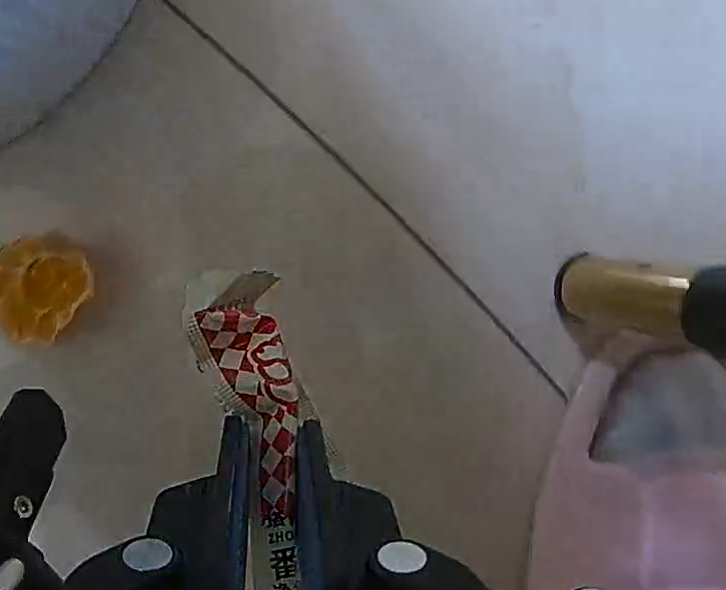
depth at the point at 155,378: 7 in
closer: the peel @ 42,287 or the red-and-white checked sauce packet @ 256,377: the red-and-white checked sauce packet
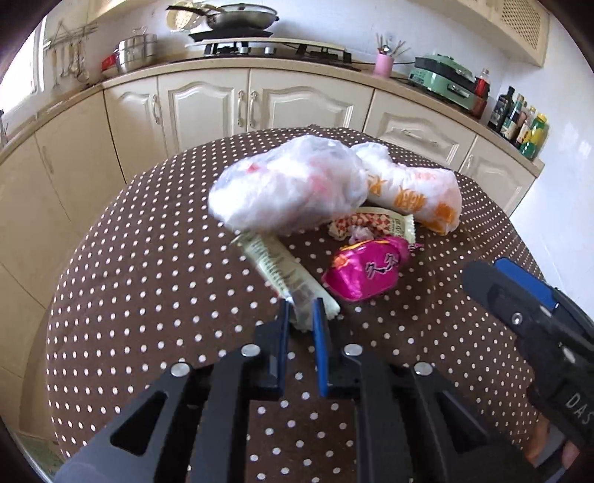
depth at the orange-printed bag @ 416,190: 7 in
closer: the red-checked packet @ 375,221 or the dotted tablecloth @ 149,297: the dotted tablecloth
